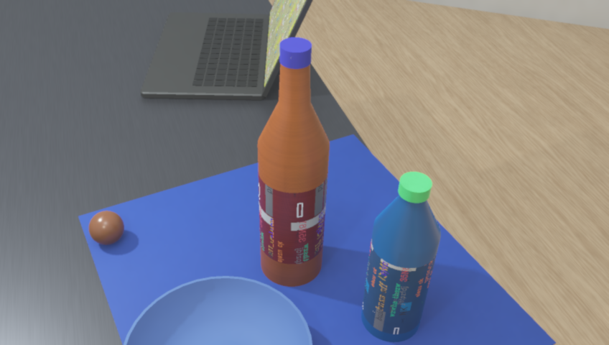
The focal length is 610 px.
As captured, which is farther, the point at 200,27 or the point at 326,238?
the point at 200,27

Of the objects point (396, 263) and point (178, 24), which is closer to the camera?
point (396, 263)

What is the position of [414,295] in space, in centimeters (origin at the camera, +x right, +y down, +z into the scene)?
(11.3, 12.6, 62.8)

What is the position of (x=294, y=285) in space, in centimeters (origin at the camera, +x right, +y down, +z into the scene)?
(-1.2, 13.5, 73.2)

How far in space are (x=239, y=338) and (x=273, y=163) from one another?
202 mm

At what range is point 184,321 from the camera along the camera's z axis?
0.671 m

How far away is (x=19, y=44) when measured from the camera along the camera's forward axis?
1174 mm

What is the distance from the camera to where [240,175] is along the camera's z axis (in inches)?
35.07

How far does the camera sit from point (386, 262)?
605 mm

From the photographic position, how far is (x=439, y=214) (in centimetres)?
221.8

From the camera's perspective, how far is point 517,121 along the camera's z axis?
269.4 cm

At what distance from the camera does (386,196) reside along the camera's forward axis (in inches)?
33.99

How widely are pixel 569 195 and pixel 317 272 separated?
1.861m

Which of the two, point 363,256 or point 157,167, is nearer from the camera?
point 363,256

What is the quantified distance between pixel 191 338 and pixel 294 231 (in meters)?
0.161

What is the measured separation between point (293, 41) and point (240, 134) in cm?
41.0

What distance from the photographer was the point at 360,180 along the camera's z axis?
88.8cm
